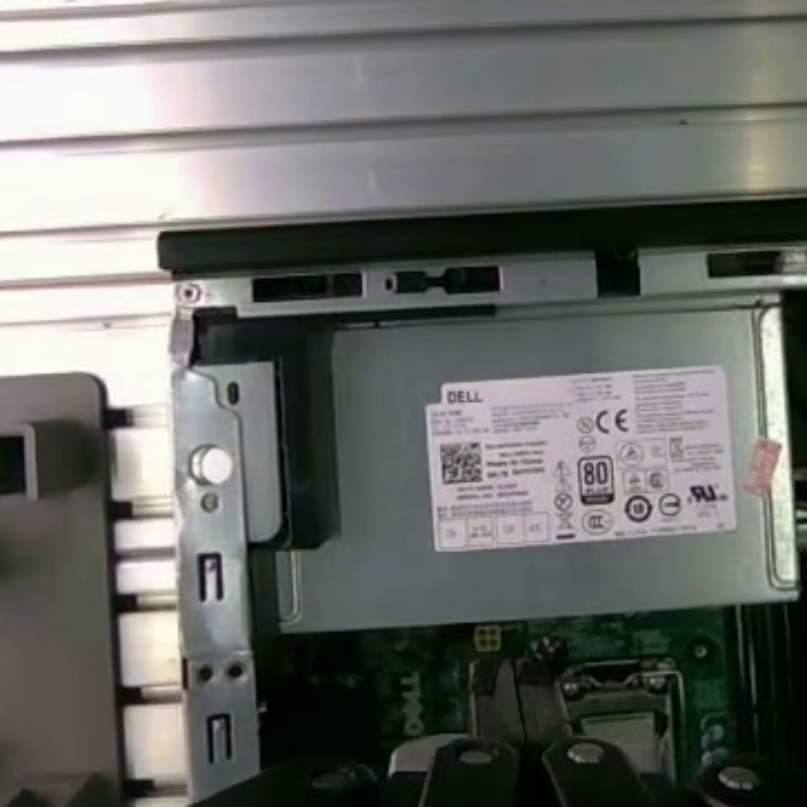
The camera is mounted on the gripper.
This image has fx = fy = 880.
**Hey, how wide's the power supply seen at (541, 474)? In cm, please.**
10.9cm

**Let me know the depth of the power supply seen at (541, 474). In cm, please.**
22.4cm

